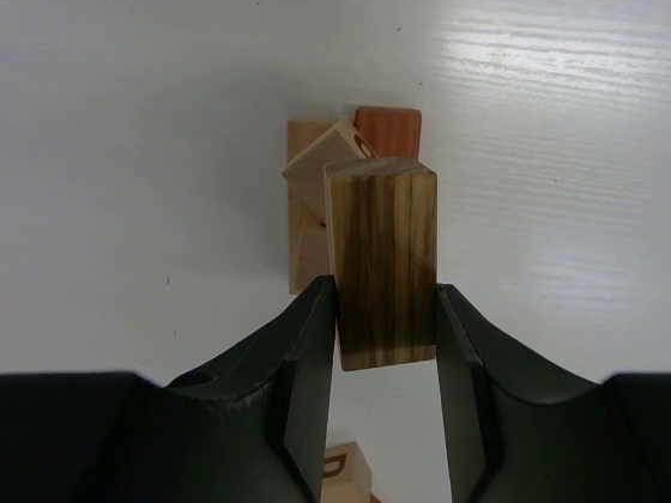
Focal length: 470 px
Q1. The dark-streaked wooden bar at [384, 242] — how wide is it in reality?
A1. 2.9 centimeters.

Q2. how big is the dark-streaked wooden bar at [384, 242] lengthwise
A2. 6.1 centimeters.

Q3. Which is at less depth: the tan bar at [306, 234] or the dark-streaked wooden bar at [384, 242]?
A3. The dark-streaked wooden bar.

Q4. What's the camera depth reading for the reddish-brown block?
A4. 20.9 centimeters.

